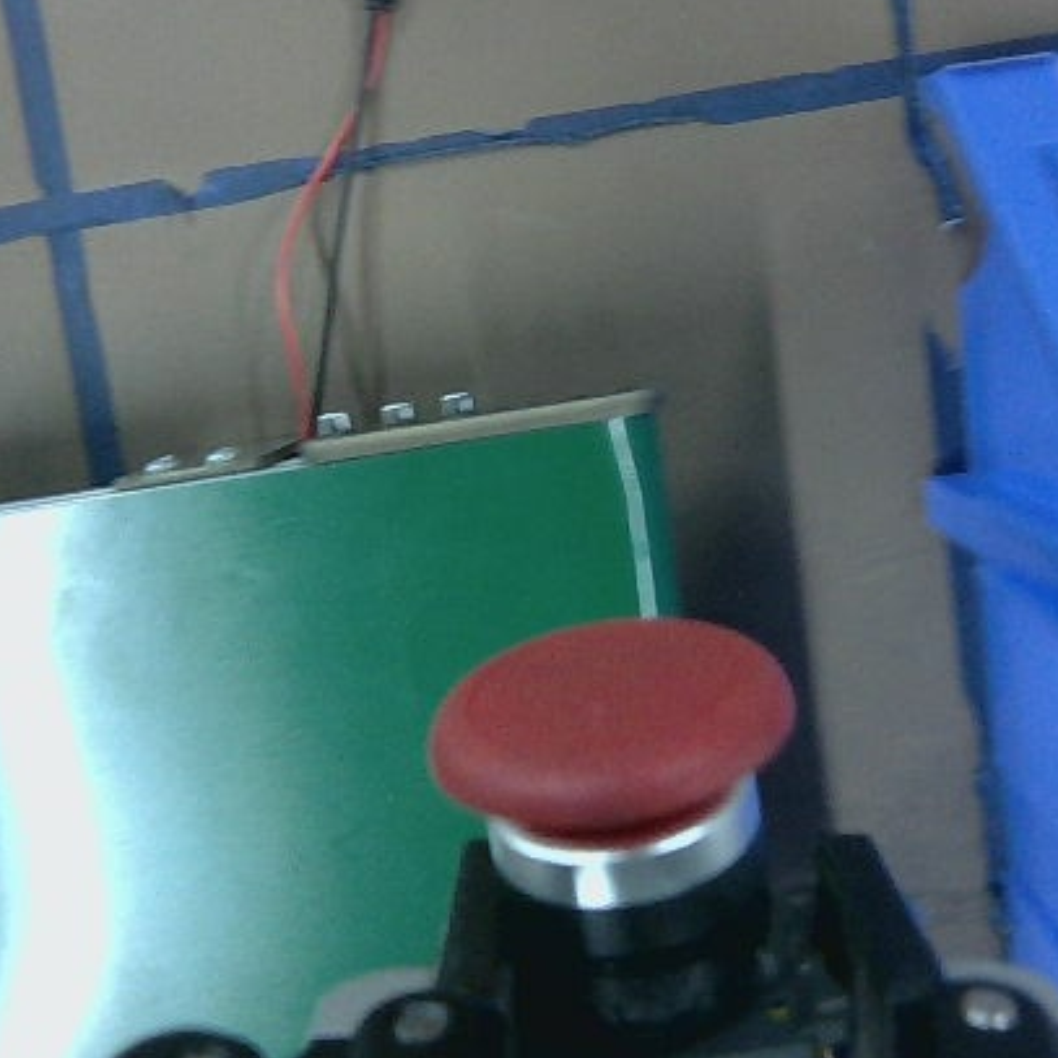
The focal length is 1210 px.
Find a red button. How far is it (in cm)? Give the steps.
Position in the image: (591, 734)
Opposite edges: (433, 757), (793, 703)
Apparent size = sqrt((793 - 433)**2 + (757 - 703)**2) = 364 px
Real size ~ 4.1 cm
Distance from the camera = focal length * real size / apparent size = 1210 * 4.1 / 364 = 13.6 cm
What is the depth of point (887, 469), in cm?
34.2
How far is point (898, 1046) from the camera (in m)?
0.116
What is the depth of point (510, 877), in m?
0.133
